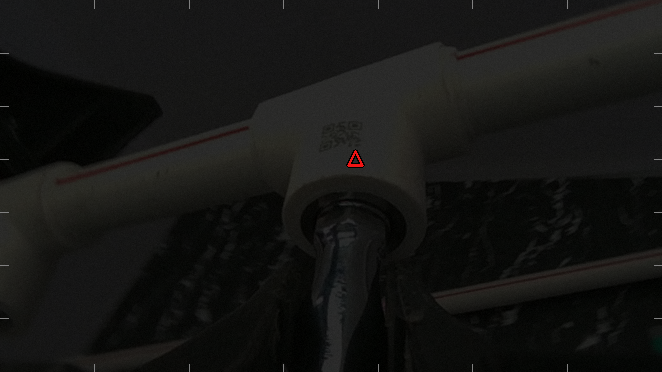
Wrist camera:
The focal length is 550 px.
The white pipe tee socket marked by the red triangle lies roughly 3.2 cm from the fingertips.
